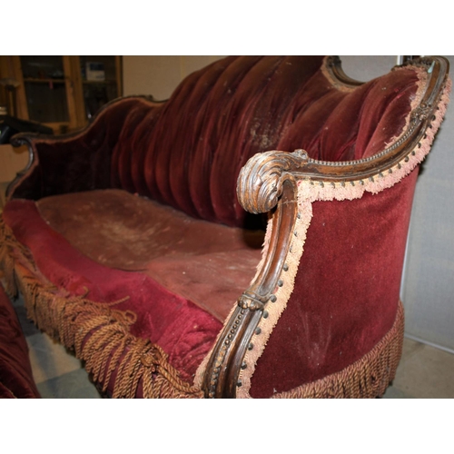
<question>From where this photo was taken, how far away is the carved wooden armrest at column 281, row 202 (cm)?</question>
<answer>Approximately 140.5 cm.</answer>
